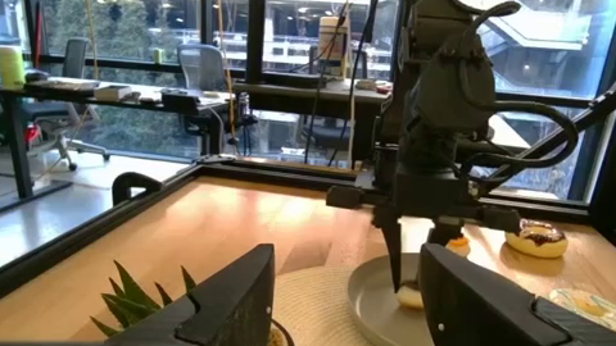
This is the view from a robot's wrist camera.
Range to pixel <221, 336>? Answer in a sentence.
Pixel <221, 336> is at a depth of 60 mm.
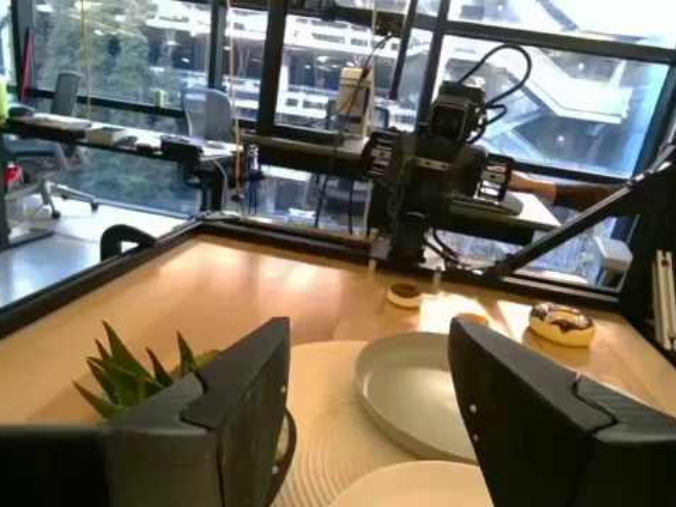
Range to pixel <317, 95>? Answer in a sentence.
Pixel <317, 95> is at a depth of 2931 mm.
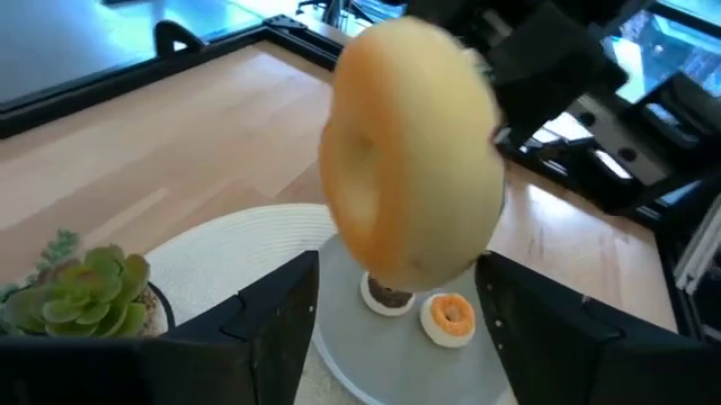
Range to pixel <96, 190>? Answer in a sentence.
Pixel <96, 190> is at a depth of 346 mm.
